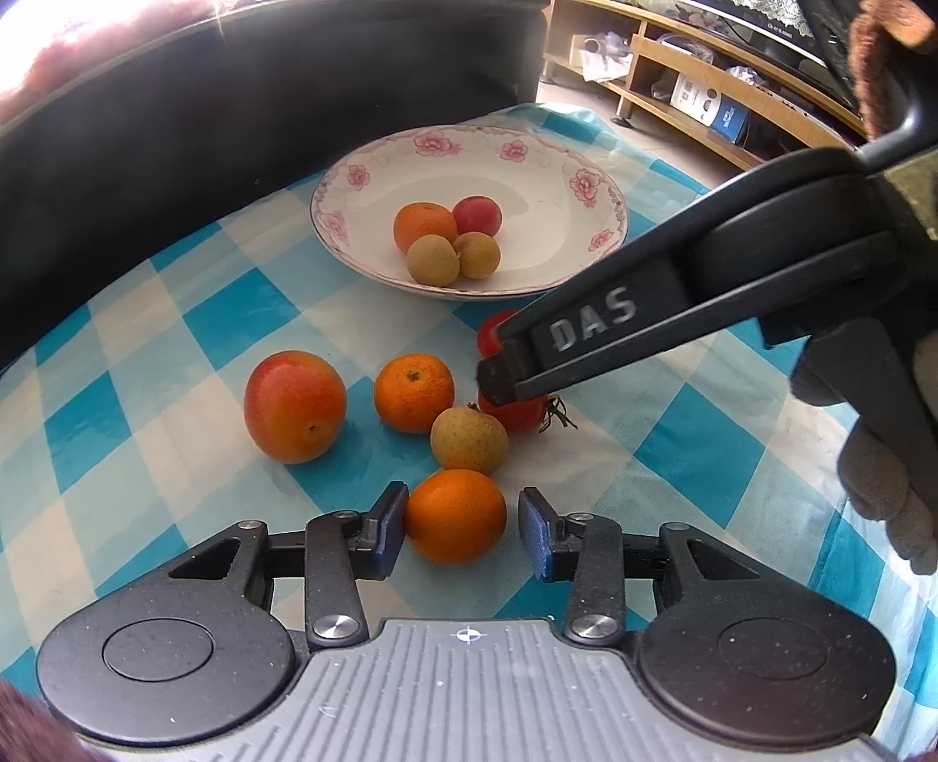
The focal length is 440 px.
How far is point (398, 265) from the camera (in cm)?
22.6
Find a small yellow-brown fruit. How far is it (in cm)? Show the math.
Pixel: (467, 438)
Endpoints: (430, 433), (508, 445)
Span in the image = sqrt((508 - 430)**2 + (445 - 433)**2) = 79 px
Real span ~ 3.0 cm
Distance = focal length * real span / span in the image = 440 * 3.0 / 79 = 16.7 cm
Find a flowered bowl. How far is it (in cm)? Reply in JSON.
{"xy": [564, 218], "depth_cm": 25.9}
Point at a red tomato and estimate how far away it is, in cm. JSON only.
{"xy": [522, 416], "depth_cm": 17.6}
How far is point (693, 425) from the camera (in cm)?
19.5
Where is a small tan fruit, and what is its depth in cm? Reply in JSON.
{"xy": [480, 255], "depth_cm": 21.2}
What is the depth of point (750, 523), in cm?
16.8
